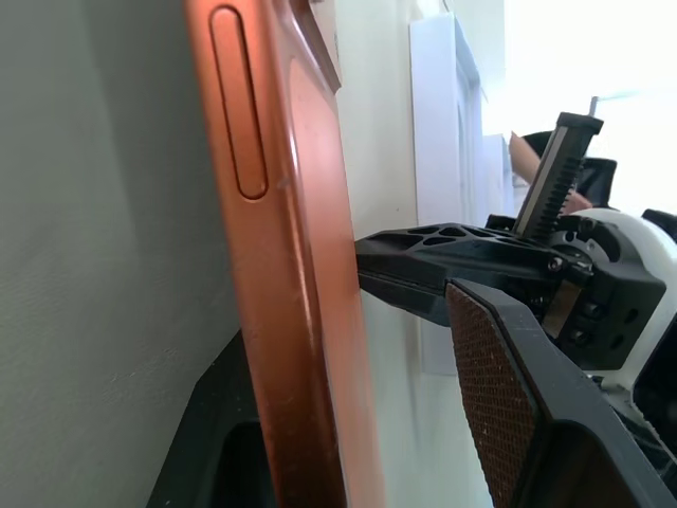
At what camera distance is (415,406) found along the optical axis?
0.658 feet

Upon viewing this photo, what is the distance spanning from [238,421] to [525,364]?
45 millimetres

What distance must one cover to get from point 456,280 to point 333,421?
52 mm

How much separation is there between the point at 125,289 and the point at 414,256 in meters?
0.083

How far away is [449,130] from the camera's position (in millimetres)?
218

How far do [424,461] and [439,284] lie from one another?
0.127m

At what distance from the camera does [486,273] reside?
133 millimetres

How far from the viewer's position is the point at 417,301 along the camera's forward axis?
0.439 ft

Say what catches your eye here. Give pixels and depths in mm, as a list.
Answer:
- phone (286, 264): 57 mm

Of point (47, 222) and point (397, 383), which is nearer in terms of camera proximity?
point (47, 222)

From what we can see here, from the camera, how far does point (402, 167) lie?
198 millimetres

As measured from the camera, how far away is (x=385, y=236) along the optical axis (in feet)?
0.446

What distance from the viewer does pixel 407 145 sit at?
206mm

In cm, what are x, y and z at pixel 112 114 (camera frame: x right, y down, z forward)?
(-3.6, -2.2, 6.5)

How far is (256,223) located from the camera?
2.24 inches

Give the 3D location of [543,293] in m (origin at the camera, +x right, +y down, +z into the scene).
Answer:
(0.070, 0.013, 0.144)

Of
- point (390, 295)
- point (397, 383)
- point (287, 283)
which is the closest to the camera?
point (287, 283)

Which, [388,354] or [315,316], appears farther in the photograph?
[388,354]
